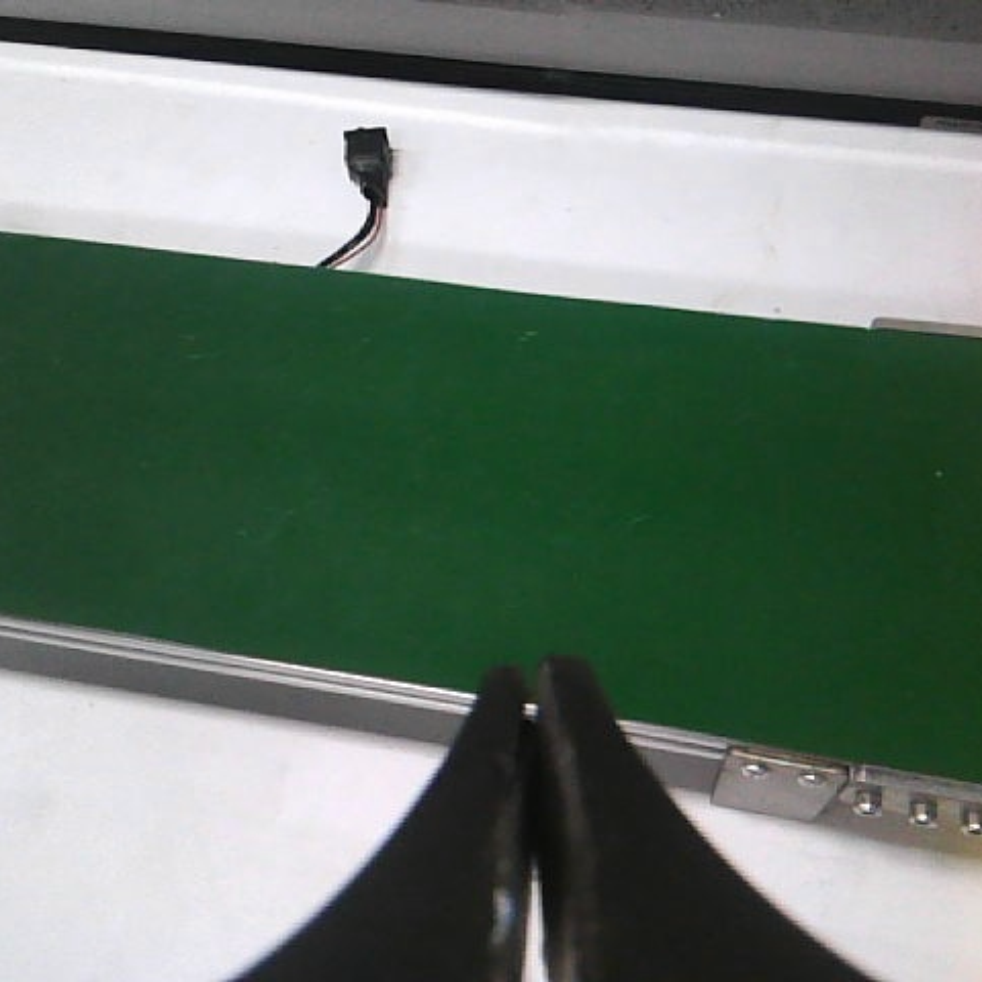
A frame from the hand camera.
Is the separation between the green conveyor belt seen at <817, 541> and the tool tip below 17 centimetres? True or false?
false
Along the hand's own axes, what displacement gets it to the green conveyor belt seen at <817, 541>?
8.3 centimetres right, 5.9 centimetres down, 18.4 centimetres forward
